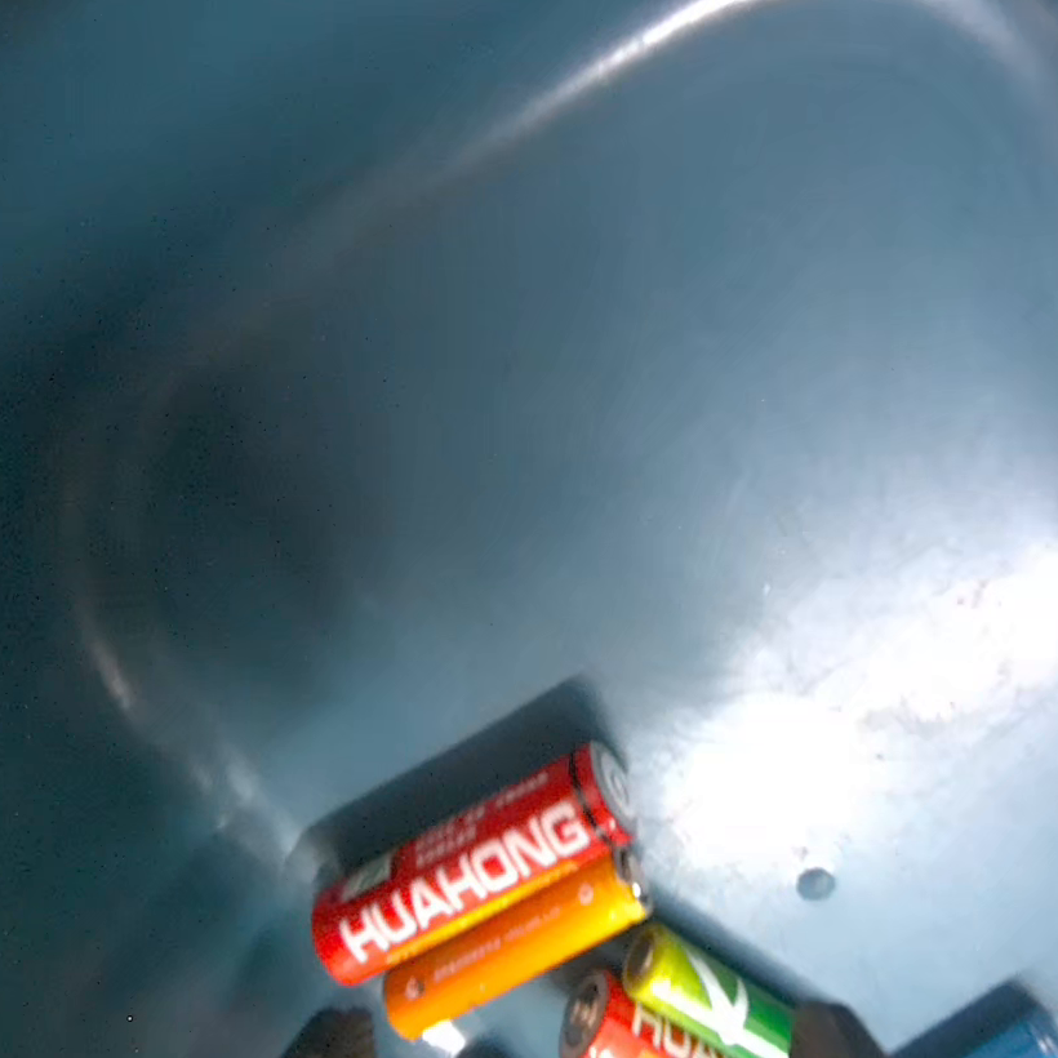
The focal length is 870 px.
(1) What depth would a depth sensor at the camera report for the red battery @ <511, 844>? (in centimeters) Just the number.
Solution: 11.6
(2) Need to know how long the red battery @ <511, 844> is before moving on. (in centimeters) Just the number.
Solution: 4.9
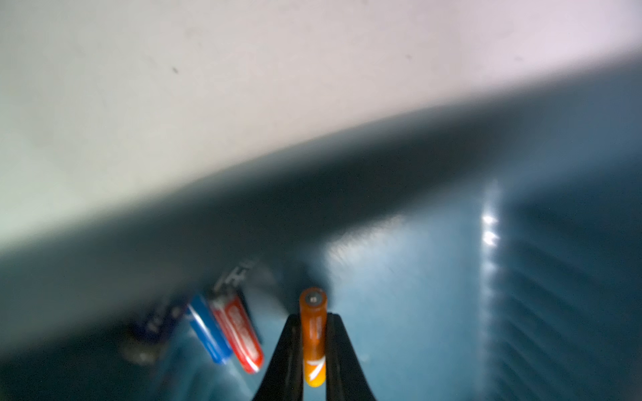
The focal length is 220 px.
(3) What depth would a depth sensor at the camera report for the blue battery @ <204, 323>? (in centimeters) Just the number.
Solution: 8.7
